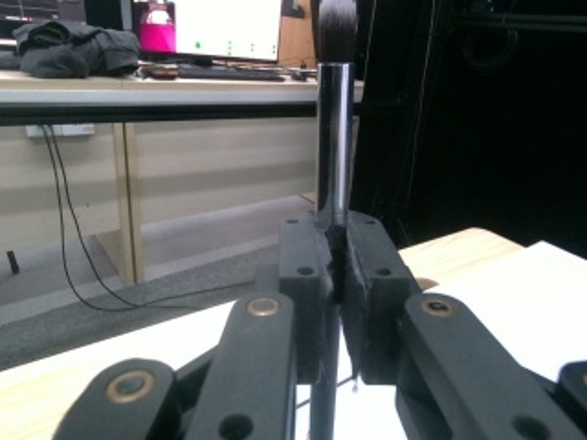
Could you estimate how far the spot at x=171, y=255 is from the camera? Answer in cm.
The depth is 172.0 centimetres.
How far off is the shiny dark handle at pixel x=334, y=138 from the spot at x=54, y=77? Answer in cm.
Just about 124.4 centimetres.
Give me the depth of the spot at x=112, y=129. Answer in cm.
122.0 centimetres or so.
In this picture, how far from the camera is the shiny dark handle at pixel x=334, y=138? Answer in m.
Close to 0.094 metres.
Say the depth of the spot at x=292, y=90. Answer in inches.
Close to 59.7 inches.
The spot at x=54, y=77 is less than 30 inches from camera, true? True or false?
false
